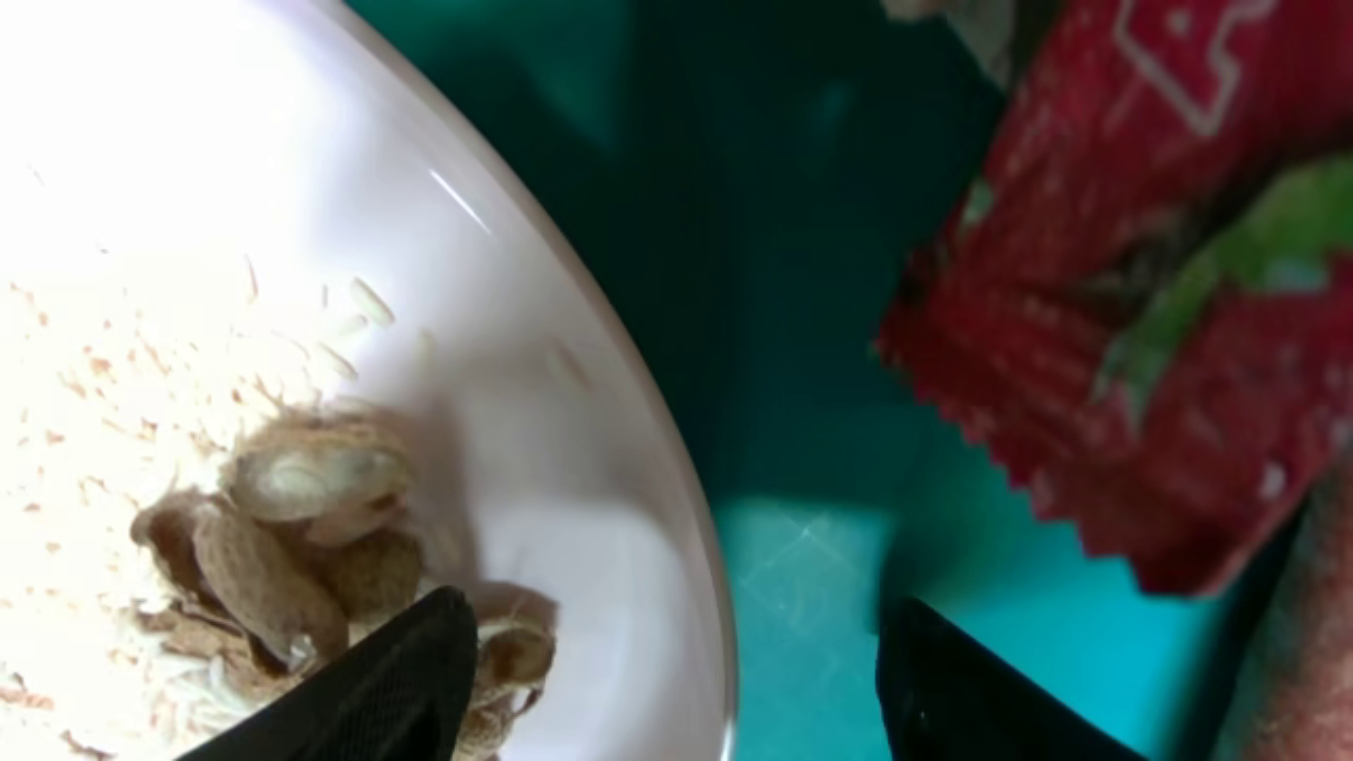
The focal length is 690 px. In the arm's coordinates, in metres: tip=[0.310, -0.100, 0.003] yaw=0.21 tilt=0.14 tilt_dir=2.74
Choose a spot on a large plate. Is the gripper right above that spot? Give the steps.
Large plate: at (242, 130)
Where the gripper would land: (671, 625)
Error right in the image ≈ -0.050 m
Error up in the image ≈ 0.065 m
Image right, in the arm's axes = (cos(yaw), sin(yaw)) = (cos(0.21), sin(0.21)) = (0.978, 0.208)
Image up, in the arm's axes = (-sin(yaw), cos(yaw)) = (-0.208, 0.978)
Move = error right × image right + error up × image up = -0.050 × (0.978, 0.208) + 0.065 × (-0.208, 0.978) = (-0.062, 0.053) m
Goal = tip + move = (0.310, -0.100) + (-0.062, 0.053) = (0.248, -0.047) m
Distance to move = √((-0.062)² + 0.053²) = 0.082 m
Lined up (within 0.02 m)? 0.082 ≥ 0.02, so no
